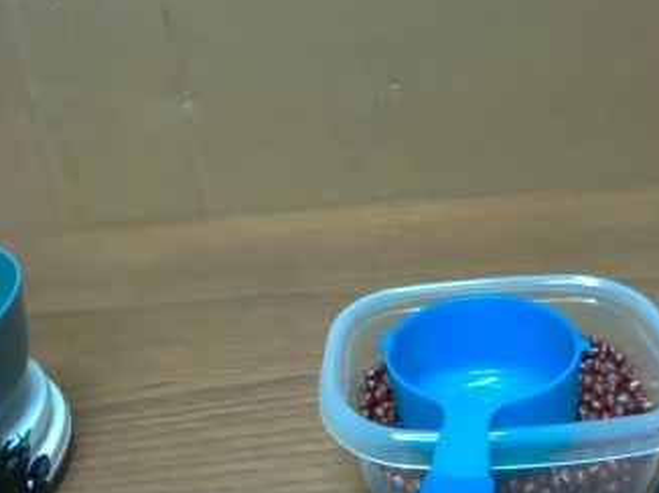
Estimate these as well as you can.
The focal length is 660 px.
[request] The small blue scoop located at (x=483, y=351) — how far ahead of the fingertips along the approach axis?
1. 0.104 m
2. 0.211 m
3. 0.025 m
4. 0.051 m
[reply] 2. 0.211 m
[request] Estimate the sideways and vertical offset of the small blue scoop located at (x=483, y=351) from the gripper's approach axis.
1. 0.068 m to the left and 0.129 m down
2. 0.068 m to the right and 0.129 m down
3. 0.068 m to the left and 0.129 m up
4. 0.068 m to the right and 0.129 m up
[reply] 2. 0.068 m to the right and 0.129 m down
